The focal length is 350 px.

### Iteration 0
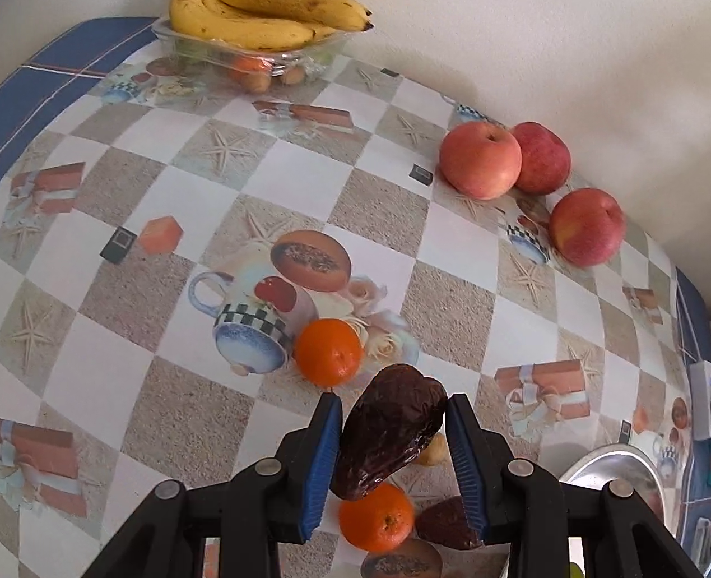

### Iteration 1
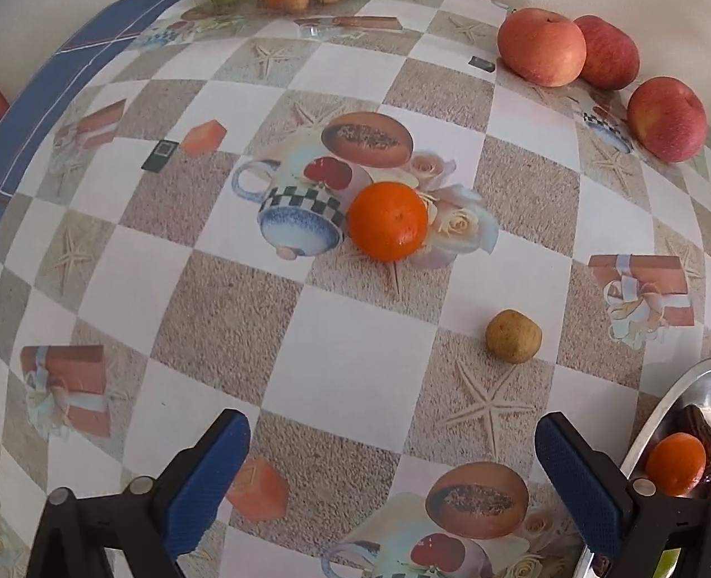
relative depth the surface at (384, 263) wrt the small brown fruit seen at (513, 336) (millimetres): 34
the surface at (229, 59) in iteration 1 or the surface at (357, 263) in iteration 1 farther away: surface at (229, 59) in iteration 1

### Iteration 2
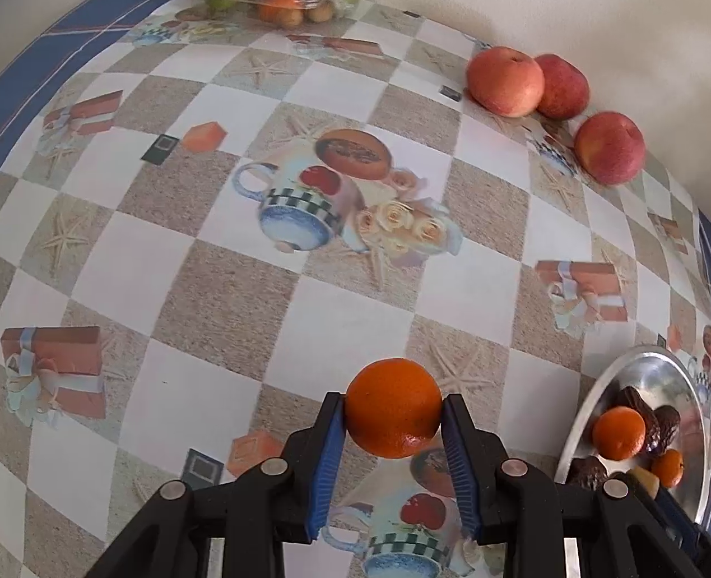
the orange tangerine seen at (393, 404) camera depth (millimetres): 103
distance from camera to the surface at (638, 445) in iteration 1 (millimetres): 109
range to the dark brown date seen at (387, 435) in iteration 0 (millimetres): 110
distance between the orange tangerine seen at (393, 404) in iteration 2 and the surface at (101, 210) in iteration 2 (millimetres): 218
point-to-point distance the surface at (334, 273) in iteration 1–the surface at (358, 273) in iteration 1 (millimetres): 12
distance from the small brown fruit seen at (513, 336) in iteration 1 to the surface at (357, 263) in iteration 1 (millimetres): 83
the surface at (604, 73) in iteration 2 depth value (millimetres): 302
